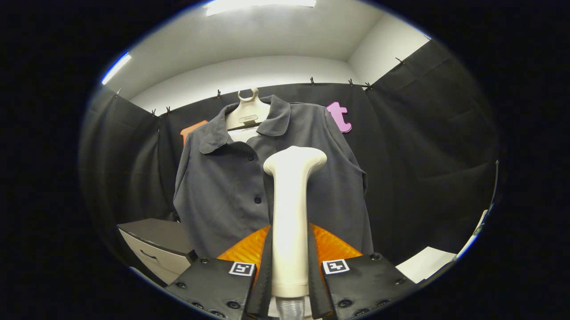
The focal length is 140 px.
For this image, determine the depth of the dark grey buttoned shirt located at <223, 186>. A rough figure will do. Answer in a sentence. The camera sees the dark grey buttoned shirt located at <223, 186> at a depth of 0.27m.
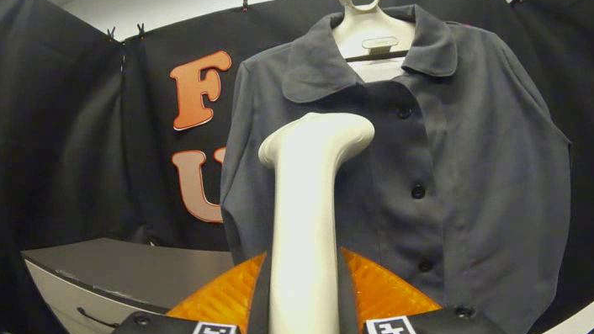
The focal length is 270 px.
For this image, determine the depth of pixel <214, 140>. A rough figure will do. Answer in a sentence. The camera sees pixel <214, 140> at a depth of 0.96m.
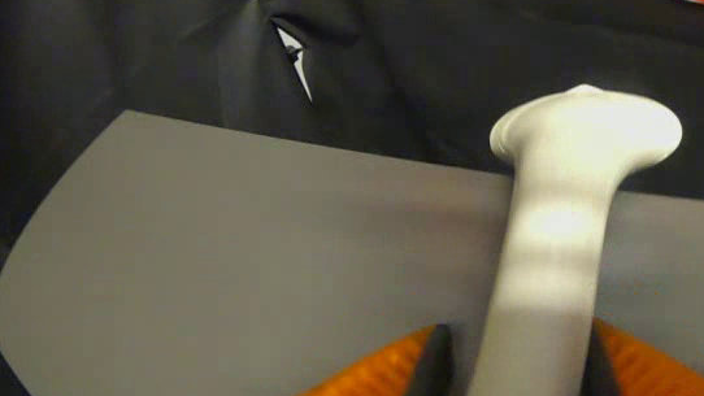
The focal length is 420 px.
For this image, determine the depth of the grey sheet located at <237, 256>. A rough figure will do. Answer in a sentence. The camera sees the grey sheet located at <237, 256> at a depth of 0.21m.
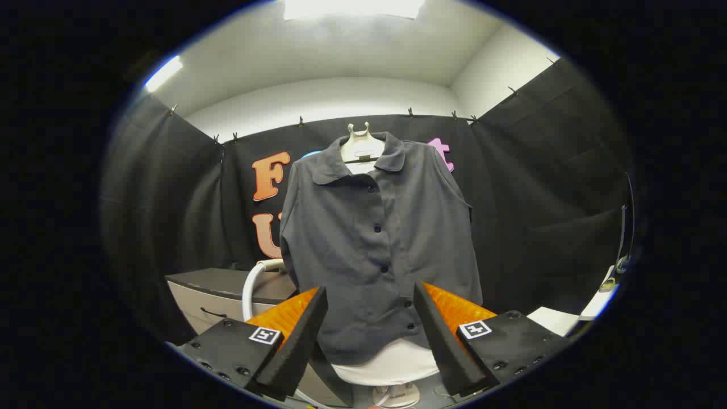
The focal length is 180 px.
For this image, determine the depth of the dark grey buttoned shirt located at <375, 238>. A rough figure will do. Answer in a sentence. The camera sees the dark grey buttoned shirt located at <375, 238> at a depth of 0.39m.
